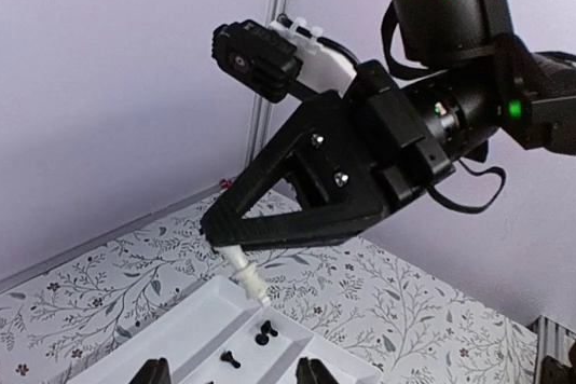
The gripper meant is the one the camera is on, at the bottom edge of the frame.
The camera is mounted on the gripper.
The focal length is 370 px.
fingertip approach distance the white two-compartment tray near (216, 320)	29 cm
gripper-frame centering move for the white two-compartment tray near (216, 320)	left 2 cm and down 28 cm
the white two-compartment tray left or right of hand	left
